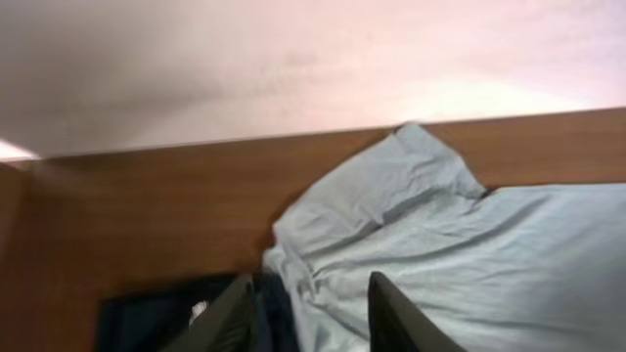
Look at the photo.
The cloth located at (503, 258) lies ahead of the gripper tips, along the gripper axis, by 25.2 cm.
In the left-right direction, the cloth located at (503, 258) is displaced from the claw by 24.6 cm to the right.
